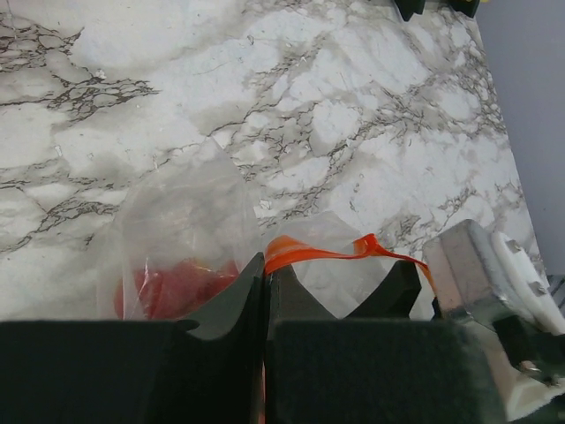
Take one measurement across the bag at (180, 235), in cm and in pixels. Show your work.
Actual size ≈ 12.8 cm
Edges: (97, 297), (245, 188)
Size in the image = sqrt((245 - 97)^2 + (297 - 188)^2) = 184 px
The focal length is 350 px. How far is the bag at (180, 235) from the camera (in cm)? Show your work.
Depth = focal length * actual size / size in the image = 350 * 12.8 / 184 = 24.3 cm
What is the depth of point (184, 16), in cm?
26.7
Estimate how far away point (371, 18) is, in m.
0.40
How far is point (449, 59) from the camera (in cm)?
49.2
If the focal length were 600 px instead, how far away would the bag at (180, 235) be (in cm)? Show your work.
Depth = focal length * actual size / size in the image = 600 * 12.8 / 184 = 41.7 cm
